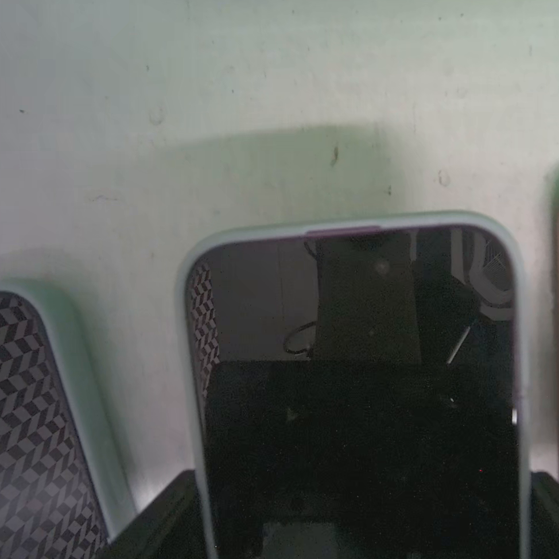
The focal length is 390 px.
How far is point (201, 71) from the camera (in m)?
0.113
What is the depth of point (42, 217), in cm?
11.1
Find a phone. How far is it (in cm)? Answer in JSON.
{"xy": [356, 371], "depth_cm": 8.4}
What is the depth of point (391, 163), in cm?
11.9
